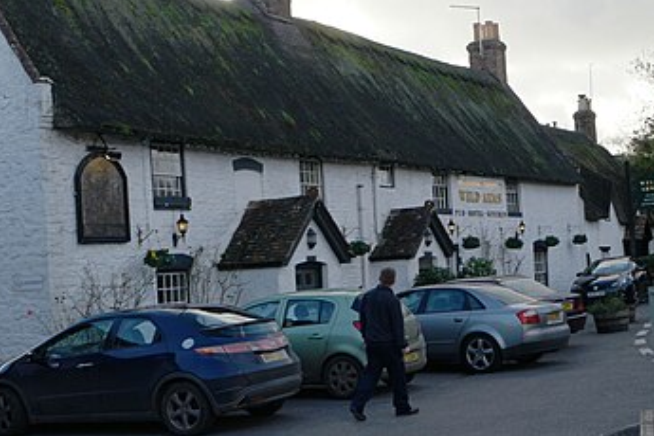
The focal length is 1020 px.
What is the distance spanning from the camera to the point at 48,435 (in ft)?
45.1

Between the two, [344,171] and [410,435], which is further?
[344,171]

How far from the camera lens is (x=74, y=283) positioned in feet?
58.1

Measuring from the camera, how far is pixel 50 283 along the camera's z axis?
1735cm

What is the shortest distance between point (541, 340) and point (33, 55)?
989cm

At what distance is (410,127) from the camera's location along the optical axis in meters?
28.9

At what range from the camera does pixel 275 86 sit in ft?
80.8

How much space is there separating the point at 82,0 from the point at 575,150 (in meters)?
28.2

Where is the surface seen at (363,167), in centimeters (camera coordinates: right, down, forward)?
(90, -123, 2516)

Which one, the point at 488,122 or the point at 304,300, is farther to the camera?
the point at 488,122

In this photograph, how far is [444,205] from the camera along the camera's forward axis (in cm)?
2874

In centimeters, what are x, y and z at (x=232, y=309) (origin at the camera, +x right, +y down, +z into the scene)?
(-123, 120, 1349)

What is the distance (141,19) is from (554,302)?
438 inches

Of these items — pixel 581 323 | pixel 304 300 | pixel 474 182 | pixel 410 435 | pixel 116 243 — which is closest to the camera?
pixel 410 435

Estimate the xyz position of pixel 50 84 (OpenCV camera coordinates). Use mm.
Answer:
(-4610, -2230, 17641)

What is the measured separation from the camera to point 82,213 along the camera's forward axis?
58.7ft

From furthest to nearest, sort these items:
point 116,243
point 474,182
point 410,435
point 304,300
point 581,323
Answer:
1. point 474,182
2. point 581,323
3. point 116,243
4. point 304,300
5. point 410,435

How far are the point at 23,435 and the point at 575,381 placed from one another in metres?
7.45

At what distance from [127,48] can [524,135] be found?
18.9 m

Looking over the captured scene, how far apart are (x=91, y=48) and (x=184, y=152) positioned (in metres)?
2.63

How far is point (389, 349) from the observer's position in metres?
12.6

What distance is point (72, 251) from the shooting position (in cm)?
1776

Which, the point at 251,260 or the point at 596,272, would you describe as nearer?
the point at 251,260
